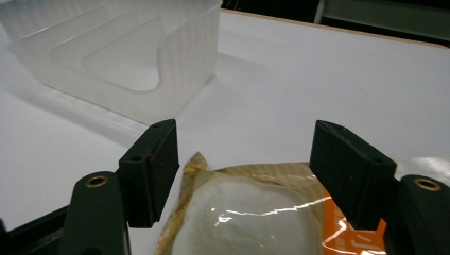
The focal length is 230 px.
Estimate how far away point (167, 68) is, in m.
0.20
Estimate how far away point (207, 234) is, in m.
0.14
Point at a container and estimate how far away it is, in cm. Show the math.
Location: (122, 52)
Edge pixels: (21, 62), (214, 62)
Span in the image = 214 − 21 = 193 px
Physical span ≈ 22.6 cm
Distance = focal length × physical span / span in the image = 230 × 22.6 / 193 = 26.9 cm
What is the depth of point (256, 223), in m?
0.14
